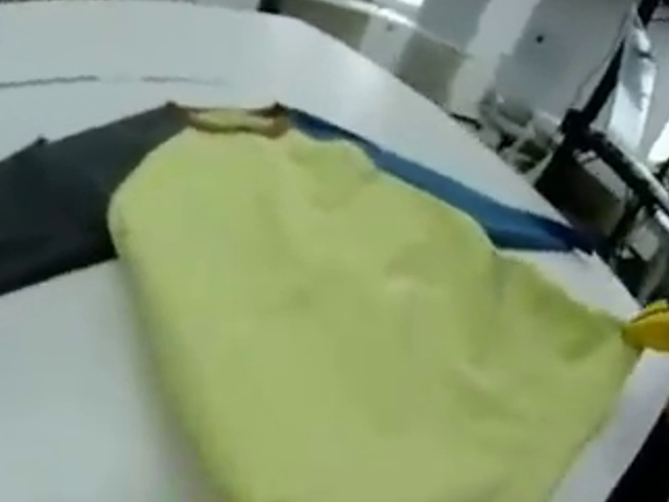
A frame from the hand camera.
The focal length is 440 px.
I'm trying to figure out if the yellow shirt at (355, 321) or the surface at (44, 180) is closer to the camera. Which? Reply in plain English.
Pretty sure it's the yellow shirt at (355, 321).
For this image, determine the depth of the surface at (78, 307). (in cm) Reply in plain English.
19.5 centimetres or so.
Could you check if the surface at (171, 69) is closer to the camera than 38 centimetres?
No
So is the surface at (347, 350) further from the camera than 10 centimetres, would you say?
Yes
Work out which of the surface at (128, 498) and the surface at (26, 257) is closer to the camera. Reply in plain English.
The surface at (128, 498) is closer to the camera.
